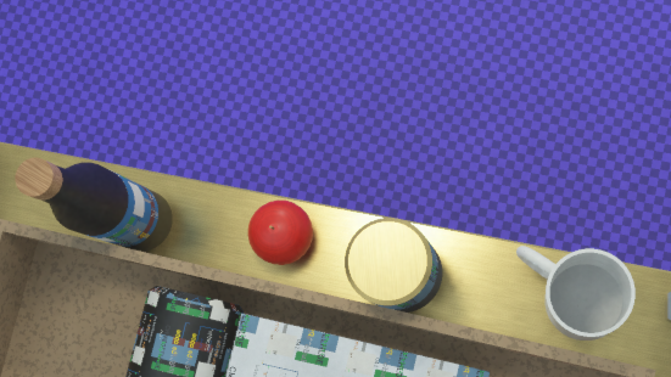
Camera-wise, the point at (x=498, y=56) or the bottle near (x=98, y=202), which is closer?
The bottle near (x=98, y=202)
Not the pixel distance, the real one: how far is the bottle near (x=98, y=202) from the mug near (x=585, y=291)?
43.3 cm
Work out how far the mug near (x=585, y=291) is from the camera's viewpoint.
96.8 cm
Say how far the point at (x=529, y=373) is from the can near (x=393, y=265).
17.7 cm
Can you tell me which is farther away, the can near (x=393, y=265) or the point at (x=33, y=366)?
The point at (x=33, y=366)
